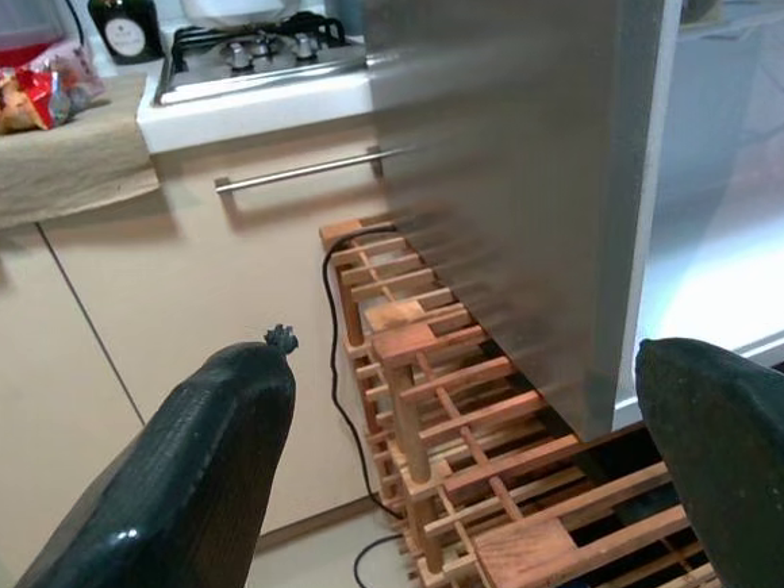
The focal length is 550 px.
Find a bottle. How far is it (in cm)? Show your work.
Location: (122, 8)
Edge pixels: (96, 24), (156, 15)
Size in the image = sqrt((156 - 96)**2 + (24 - 15)**2) = 61 px
Physical size ~ 9.7 cm
Depth = focal length * physical size / size in the image = 550 * 9.7 / 61 = 87.5 cm
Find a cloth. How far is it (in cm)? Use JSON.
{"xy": [88, 164], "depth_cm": 55.3}
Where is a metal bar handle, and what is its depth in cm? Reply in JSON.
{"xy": [226, 187], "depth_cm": 61.7}
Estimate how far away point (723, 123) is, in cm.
55.2
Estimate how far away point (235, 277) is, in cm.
68.5
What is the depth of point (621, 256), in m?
0.288
